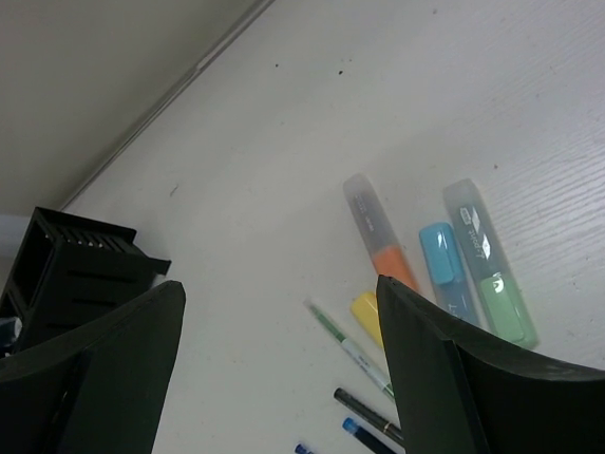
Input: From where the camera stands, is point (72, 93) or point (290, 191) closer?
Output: Point (290, 191).
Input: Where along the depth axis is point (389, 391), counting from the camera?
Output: 30.2 cm.
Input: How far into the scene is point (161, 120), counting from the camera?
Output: 59.6 cm.
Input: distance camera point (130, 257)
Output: 46.1 cm.
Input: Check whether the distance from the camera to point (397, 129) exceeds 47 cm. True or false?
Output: False.
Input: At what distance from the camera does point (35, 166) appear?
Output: 69.1 cm.
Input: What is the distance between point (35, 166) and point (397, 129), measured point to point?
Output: 63.0 cm.
